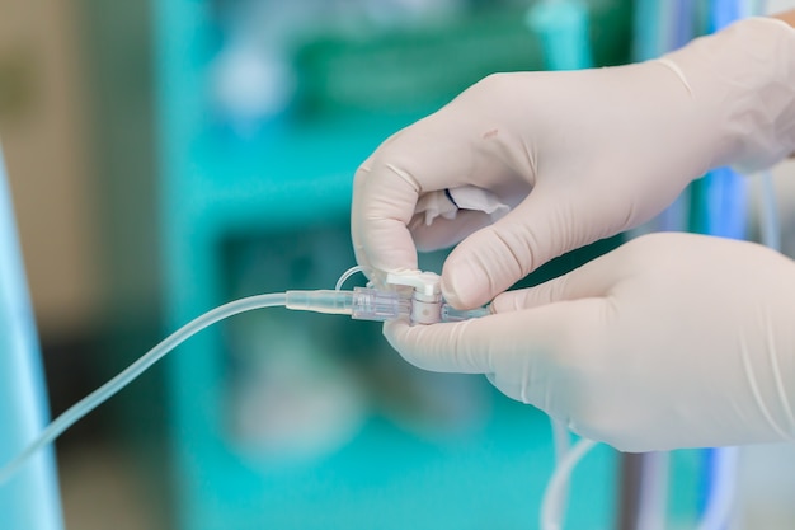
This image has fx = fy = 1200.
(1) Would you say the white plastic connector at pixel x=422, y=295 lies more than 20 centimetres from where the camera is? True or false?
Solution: True.
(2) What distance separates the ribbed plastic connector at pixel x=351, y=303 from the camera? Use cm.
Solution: 42.0 centimetres.
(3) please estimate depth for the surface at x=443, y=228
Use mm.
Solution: 485 millimetres.
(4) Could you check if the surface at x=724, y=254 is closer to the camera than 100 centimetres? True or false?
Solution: True.
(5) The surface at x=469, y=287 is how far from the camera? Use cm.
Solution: 42.6 centimetres.
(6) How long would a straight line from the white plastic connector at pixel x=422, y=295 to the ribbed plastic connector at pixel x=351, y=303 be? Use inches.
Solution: 1.0 inches.
